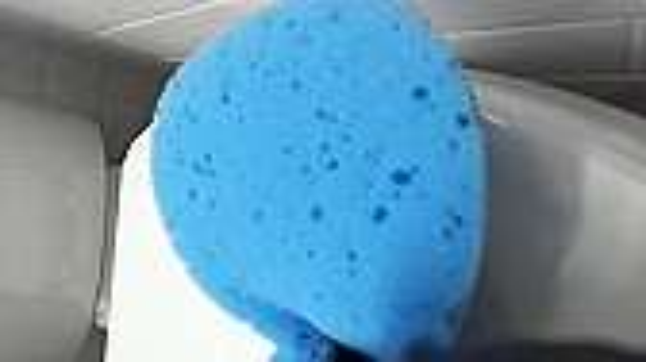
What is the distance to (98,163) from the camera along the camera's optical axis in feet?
1.415

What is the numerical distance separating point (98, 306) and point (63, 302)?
0.042 metres

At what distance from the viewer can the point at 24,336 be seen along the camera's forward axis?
393 millimetres

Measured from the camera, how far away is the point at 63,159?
40.6cm

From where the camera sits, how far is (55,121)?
0.420 metres

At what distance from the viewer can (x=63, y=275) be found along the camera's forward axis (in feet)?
1.325

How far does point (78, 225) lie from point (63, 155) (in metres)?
0.087

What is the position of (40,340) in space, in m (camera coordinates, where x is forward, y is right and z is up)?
(0.407, -0.335, -0.192)

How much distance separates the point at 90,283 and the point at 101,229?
70 millimetres

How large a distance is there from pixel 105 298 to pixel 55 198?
0.476 ft

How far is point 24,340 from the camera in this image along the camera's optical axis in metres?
0.395

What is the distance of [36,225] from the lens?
382mm

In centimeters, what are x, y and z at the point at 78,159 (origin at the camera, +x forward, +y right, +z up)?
(41.7, -29.3, 3.0)

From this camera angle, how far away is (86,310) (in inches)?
16.96

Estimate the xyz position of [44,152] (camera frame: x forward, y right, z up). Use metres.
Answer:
(0.394, -0.319, 0.038)

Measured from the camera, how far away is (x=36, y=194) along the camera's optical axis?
383 mm
